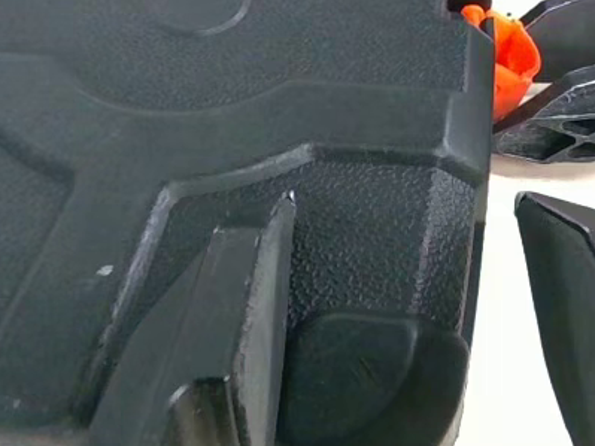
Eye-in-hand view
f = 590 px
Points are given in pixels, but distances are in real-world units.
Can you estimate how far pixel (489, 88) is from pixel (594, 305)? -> 6.4 cm
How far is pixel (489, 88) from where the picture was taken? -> 12.1 cm
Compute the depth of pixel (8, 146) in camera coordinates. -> 12.0 cm
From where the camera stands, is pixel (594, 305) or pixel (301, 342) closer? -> pixel (594, 305)
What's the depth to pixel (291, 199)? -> 11.4 cm
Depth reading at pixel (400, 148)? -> 10.9 cm
